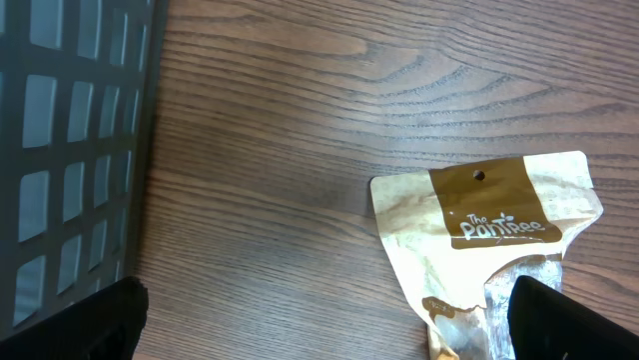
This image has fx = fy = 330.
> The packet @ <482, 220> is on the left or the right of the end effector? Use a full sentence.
Horizontally, the packet @ <482, 220> is offset from the gripper to the right.
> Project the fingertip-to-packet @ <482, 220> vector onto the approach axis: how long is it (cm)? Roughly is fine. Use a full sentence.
Depth-wise, along the approach, the packet @ <482, 220> lies in front of the fingers by 11 centimetres.
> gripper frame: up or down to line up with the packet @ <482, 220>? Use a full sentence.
In the end effector's frame, the vertical direction toward the packet @ <482, 220> is down.
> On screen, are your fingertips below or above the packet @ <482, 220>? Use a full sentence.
In the 2D image, the fingertips are below the packet @ <482, 220>.
